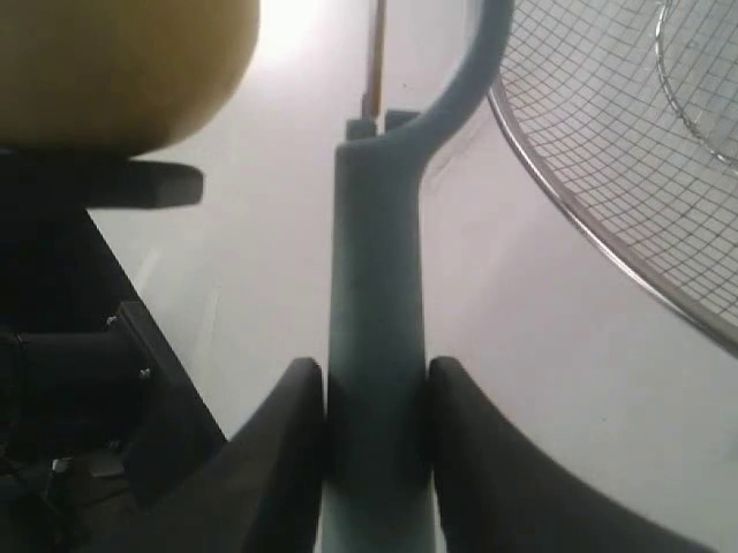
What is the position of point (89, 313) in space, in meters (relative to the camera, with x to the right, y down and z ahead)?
(-0.244, 0.053, 0.502)

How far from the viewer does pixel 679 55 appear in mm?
228

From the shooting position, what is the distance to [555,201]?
0.639 ft

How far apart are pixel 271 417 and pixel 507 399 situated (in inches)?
7.49

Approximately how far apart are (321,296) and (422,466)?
0.25m

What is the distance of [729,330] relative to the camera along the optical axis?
6.24 inches

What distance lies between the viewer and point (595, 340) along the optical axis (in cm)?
23.9

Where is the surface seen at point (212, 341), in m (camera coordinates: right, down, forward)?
(-0.113, 0.064, 0.414)

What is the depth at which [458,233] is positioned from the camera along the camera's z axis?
29.0 cm

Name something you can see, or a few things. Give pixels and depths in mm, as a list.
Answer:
- peeler (376, 264): 112 mm
- lemon (114, 69): 79 mm

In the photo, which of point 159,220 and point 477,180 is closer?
point 477,180

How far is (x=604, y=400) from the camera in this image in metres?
0.23

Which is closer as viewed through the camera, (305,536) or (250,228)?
(305,536)

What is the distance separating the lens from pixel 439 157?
0.994ft

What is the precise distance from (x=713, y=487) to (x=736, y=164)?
118 mm

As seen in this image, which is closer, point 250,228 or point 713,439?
point 713,439

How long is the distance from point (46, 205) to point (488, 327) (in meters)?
0.22

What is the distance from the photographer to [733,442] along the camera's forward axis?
0.667ft
